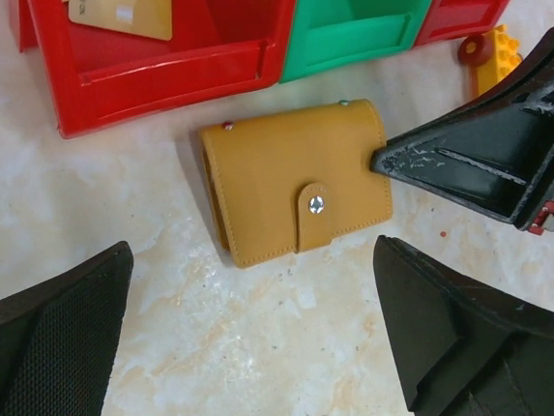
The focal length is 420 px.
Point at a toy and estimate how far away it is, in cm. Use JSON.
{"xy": [486, 53], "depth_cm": 36.2}
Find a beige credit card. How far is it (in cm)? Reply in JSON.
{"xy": [128, 8], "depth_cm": 22.6}
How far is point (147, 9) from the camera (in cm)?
23.2
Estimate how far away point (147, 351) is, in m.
0.212
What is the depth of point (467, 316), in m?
0.085
